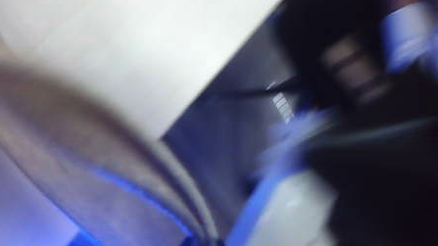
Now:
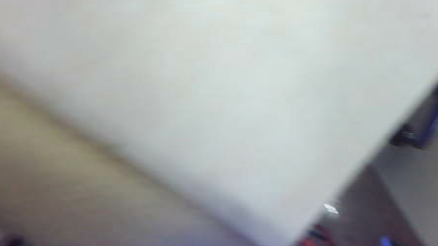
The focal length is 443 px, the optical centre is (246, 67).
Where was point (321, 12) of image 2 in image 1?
[177, 3]
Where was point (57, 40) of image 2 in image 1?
out of view
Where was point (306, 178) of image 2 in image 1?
[176, 85]
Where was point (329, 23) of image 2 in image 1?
[181, 8]
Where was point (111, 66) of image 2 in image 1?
[81, 14]
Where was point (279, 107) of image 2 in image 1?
[160, 46]
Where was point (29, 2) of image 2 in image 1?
out of view
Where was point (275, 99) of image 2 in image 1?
[158, 41]
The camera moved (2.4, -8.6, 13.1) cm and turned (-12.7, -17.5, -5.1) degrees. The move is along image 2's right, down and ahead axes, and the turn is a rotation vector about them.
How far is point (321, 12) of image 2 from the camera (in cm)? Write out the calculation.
Same point in image 1: (177, 3)
Lens distortion: small
Without the rotation = (177, 3) rotated by (12.7, 17.5, 5.1) degrees = (325, -103)
Parallax in y = -103 − 12 = -115 px
Pixels from centre = -103 − 67 = -170 px
Depth = (focal length × move down − pixels from centre × move ahead) ÷ parallax = (443 × (-8.6) − (-170) × 13.1) ÷ (-115) = (-3809.8 − (-2227)) ÷ (-115) = -1582.8 ÷ (-115) = 13.8 cm
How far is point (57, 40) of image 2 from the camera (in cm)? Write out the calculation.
Same point in image 1: out of view, so can't triangulate
Estimated depth ≈ 10.3 cm
